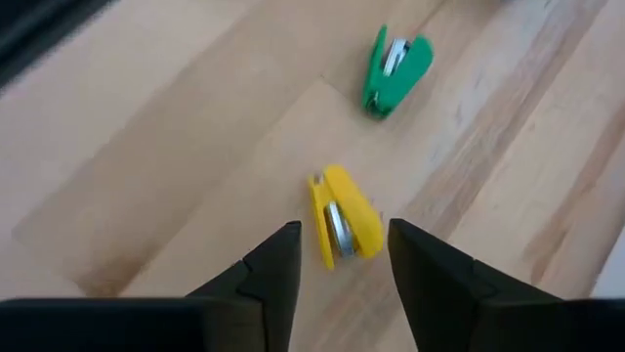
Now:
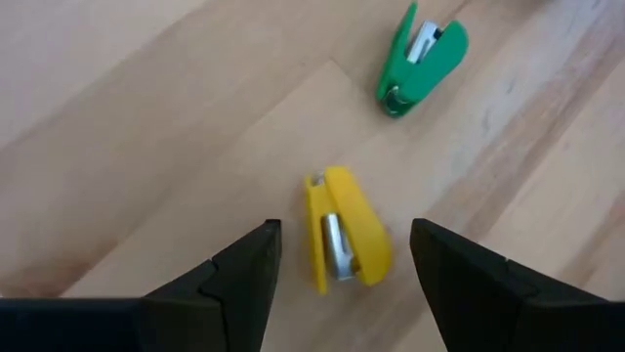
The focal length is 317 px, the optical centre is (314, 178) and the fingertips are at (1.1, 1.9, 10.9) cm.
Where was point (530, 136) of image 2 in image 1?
[499, 123]
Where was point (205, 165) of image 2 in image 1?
[228, 175]
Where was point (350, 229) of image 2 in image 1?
[349, 217]
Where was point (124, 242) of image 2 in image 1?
[169, 243]
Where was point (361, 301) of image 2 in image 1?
[364, 274]
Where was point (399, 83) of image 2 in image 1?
[378, 93]
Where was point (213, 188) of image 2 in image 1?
[236, 192]
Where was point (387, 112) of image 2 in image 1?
[372, 117]
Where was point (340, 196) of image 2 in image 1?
[338, 191]
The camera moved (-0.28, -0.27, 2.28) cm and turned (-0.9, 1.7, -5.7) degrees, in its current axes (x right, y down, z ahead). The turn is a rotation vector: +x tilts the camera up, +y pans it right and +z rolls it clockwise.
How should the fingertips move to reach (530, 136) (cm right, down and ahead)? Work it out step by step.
In image 1: (499, 123)
Lens distortion: small
Without the rotation = (499, 123) rotated by (0.9, -1.7, 5.7) degrees = (492, 137)
Shift in x = 492 - 530 = -38 px
Pixels from centre = 492 - 314 = 178 px
Depth = (focal length * move right - pixels from centre * move ahead) / shift = (317 * (-0.28) - 178 * 2.28) / (-38) = (-88.76 - 405.84) / (-38) = -494.6 / (-38) = 13.0 cm
Right of the camera ~ 9.0 cm
Down from the camera ~ -1.8 cm
From the fingertips = (right, down, depth) - fingertips = (9.0, -1.8, 13.0) - (1.1, 1.9, 10.9) = (7.9, -3.7, 2.1) cm
Would the fingertips close on that exact spot? no
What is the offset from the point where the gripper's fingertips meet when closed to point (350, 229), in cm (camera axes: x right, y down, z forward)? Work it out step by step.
In image 1: (349, 217)
Lens distortion: small
Without the rotation = (349, 217) rotated by (0.9, -1.7, 5.7) degrees = (336, 215)
Shift in x = 336 - 350 = -14 px
Pixels from centre = 336 - 314 = 22 px
Depth = (focal length * move right - pixels from centre * move ahead) / shift = (317 * (-0.28) - 22 * 2.28) / (-14) = (-88.76 - 50.16) / (-14) = -138.92 / (-14) = 9.9 cm
Right of the camera = (x - centre x) * depth / focal length = (350 - 314) * 9.9 / 317 = 1.1 cm
Down from the camera = (y - centre y) * depth / focal length = (229 - 178) * 9.9 / 317 = 1.6 cm
From the fingertips = (right, down, depth) - fingertips = (1.1, 1.6, 9.9) - (1.1, 1.9, 10.9) = (0.0, -0.3, -1.0) cm
Would the fingertips close on that exact spot? yes
